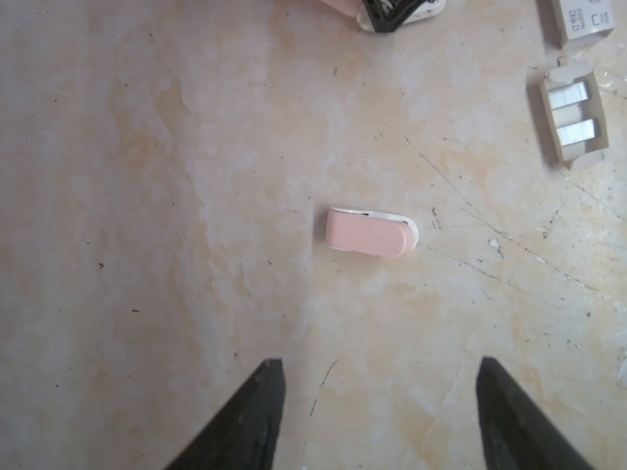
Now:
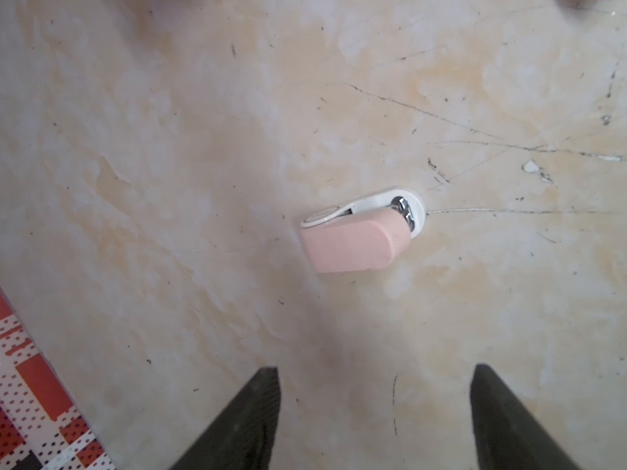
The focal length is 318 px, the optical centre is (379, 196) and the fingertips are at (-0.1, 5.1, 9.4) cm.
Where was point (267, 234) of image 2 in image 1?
[288, 204]
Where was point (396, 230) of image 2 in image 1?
[409, 238]
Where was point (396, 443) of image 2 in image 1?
[306, 423]
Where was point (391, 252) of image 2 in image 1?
[401, 250]
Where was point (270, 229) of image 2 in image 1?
[293, 202]
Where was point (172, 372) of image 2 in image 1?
[120, 284]
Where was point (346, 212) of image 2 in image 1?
[364, 214]
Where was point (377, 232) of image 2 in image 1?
[398, 232]
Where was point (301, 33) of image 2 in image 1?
[388, 88]
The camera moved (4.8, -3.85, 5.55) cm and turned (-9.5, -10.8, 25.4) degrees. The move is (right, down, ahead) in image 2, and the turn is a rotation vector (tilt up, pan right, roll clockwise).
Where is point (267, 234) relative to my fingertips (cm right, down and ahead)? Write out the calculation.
Match in image 1: (288, 204)
Lens distortion: small
With the camera's turn undone = (288, 204) rotated by (9.5, 10.8, -25.4) degrees = (349, 178)
Parallax in x = 349 - 267 = 82 px
Pixels from centre = 349 - 379 = -30 px
Depth = (focal length * move right - pixels from centre * move ahead) / parallax = (318 * 4.8 - (-30) * 5.55) / 82 = (1526.4 - (-166.5)) / 82 = 1692.9 / 82 = 20.6 cm
Right of the camera ~ -7.3 cm
Down from the camera ~ 2.3 cm
From the fingertips = (right, down, depth) - fingertips = (-7.3, 2.3, 20.6) - (-0.1, 5.1, 9.4) = (-7.2, -2.8, 11.2) cm
Between the fingers? no
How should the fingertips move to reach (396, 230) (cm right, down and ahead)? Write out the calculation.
Match in image 1: (409, 238)
Lens distortion: small
With the camera's turn undone = (409, 238) rotated by (9.5, 10.8, -25.4) degrees = (473, 156)
Parallax in x = 473 - 396 = 77 px
Pixels from centre = 473 - 379 = 94 px
Depth = (focal length * move right - pixels from centre * move ahead) / parallax = (318 * 4.8 - 94 * 5.55) / 77 = (1526.4 - 521.7) / 77 = 1004.7 / 77 = 13.0 cm
Right of the camera = (x - centre x) * depth / focal length = (396 - 379) * 13.0 / 318 = 0.7 cm
Down from the camera = (y - centre y) * depth / focal length = (230 - 196) * 13.0 / 318 = 1.4 cm
From the fingertips = (right, down, depth) - fingertips = (0.7, 1.4, 13.0) - (-0.1, 5.1, 9.4) = (0.8, -3.7, 3.6) cm
Between the fingers? no
